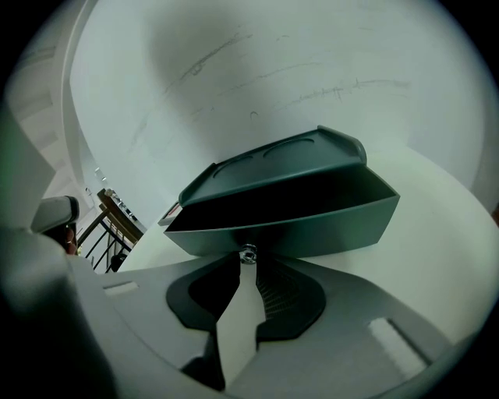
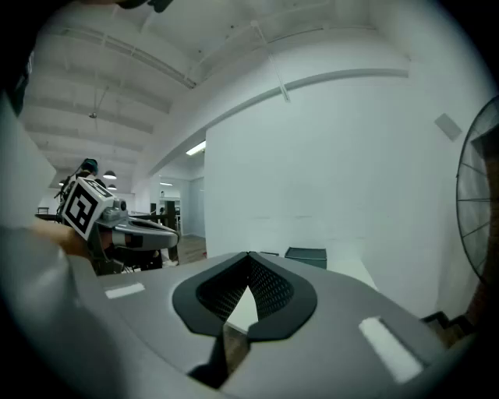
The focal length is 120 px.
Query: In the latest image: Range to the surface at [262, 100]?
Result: Around 936 millimeters
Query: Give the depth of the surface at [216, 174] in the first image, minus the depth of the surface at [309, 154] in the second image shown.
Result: -507 millimeters
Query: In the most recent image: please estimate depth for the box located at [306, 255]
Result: Around 601 millimeters
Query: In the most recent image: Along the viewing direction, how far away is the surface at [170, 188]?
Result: Around 4711 millimeters
